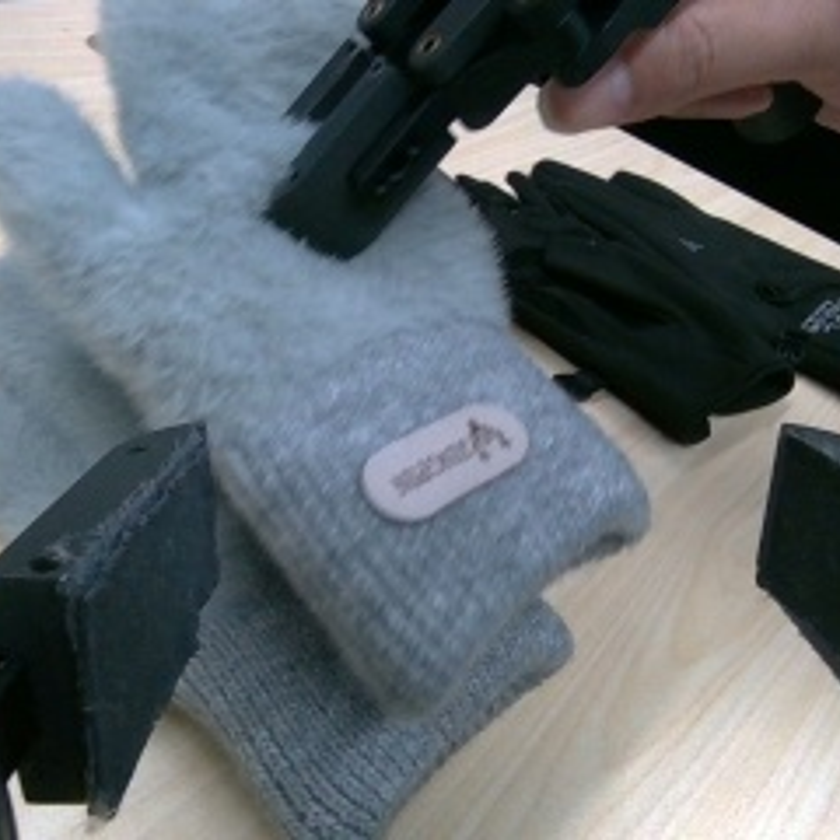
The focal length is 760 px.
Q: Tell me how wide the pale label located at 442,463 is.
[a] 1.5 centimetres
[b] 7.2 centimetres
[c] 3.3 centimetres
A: [a] 1.5 centimetres
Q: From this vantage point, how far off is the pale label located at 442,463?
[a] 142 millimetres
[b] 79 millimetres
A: [a] 142 millimetres
